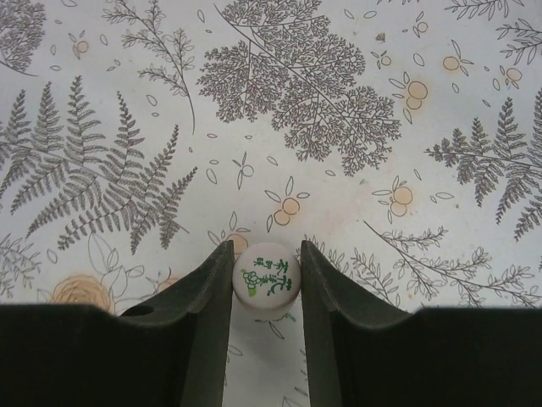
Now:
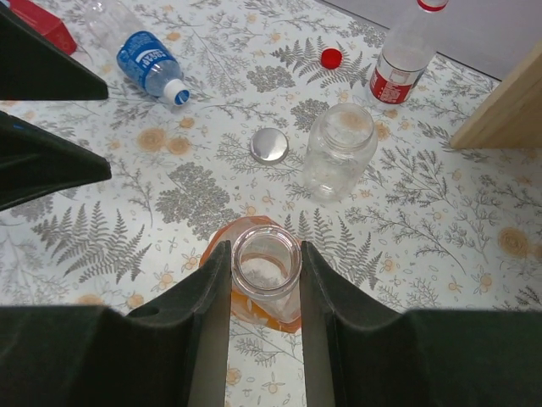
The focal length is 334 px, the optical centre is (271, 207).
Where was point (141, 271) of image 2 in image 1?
[180, 228]
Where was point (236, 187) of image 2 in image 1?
[379, 37]
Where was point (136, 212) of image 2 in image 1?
[159, 99]
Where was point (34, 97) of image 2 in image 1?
moved
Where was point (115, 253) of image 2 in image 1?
[123, 190]
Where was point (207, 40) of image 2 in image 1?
out of view
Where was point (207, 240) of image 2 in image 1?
[319, 159]
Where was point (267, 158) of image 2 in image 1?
out of view
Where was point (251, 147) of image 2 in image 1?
out of view
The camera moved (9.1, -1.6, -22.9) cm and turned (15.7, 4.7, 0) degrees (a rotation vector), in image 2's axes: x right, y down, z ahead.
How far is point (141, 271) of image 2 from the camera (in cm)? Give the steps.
Same point in image 1: (180, 228)
Lens distortion: small
With the camera's turn undone = (180, 228) rotated by (-15.7, -4.7, 0) degrees = (143, 326)
Parallax in y = 326 - 271 = 55 px
Pixels from centre = 326 - 207 = 119 px
Depth = (focal length × move down - pixels from centre × move ahead) / parallax = (334 × (-1.6) - 119 × (-22.9)) / 55 = (-534.4 - (-2725.1)) / 55 = 2190.7 / 55 = 39.8 cm
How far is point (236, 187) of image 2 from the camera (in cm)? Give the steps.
Same point in image 1: (379, 37)
Lens distortion: small
With the camera's turn undone = (379, 37) rotated by (-15.7, -4.7, 0) degrees = (341, 143)
Parallax in x = 341 - 236 = 105 px
Pixels from centre = 341 - 271 = 70 px
Depth = (focal length × move right - pixels from centre × move ahead) / parallax = (334 × 9.1 - 70 × (-22.9)) / 105 = (3039.4 - (-1603)) / 105 = 4642.4 / 105 = 44.2 cm
